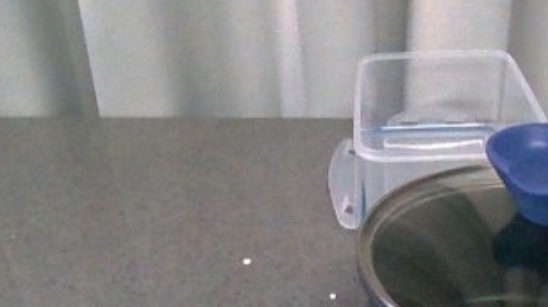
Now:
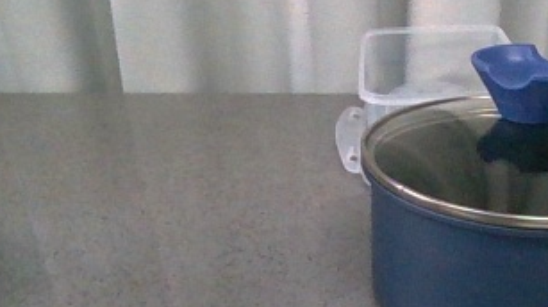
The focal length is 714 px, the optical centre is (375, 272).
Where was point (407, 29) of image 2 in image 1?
[408, 53]
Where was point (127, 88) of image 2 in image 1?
[104, 111]
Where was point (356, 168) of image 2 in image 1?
[351, 225]
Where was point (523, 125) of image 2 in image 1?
[547, 227]
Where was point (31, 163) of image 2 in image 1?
out of view
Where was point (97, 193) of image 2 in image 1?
[65, 253]
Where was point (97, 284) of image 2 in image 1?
out of view
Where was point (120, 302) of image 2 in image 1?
out of view
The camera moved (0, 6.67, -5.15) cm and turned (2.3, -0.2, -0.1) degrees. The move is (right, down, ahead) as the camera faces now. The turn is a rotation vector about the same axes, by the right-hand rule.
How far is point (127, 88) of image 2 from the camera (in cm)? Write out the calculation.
Same point in image 1: (104, 111)
Lens distortion: small
Corrected for the turn = (104, 111) rotated by (-2.3, 0.2, 0.1) degrees = (109, 141)
Parallax in y = 141 − 88 = 53 px
Pixels from centre = 141 − 272 = -131 px
Depth = (focal length × move down − pixels from centre × move ahead) ÷ parallax = (714 × 6.67 − (-131) × (-5.15)) ÷ 53 = (4762.38 − 674.65) ÷ 53 = 4087.73 ÷ 53 = 77.1 cm
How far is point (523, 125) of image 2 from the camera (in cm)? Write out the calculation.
Same point in image 1: (547, 227)
Lens distortion: small
Corrected for the turn = (547, 227) rotated by (-2.3, 0.2, 0.1) degrees = (549, 256)
Parallax in y = 256 − 125 = 131 px
Pixels from centre = 256 − 272 = -16 px
Depth = (focal length × move down − pixels from centre × move ahead) ÷ parallax = (714 × 6.67 − (-16) × (-5.15)) ÷ 131 = (4762.38 − 82.4) ÷ 131 = 4679.98 ÷ 131 = 35.7 cm
